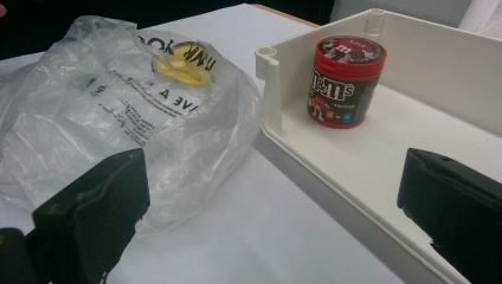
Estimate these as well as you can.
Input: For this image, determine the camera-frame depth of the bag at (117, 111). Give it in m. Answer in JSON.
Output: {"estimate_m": 0.285}
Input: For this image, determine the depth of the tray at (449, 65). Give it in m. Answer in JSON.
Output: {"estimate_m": 0.269}
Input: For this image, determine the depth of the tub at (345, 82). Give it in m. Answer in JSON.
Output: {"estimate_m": 0.230}
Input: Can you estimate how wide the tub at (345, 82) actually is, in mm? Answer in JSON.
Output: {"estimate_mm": 60}
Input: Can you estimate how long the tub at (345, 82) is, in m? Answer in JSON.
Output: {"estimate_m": 0.090}
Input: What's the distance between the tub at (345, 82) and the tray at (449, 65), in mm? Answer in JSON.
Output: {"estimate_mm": 133}
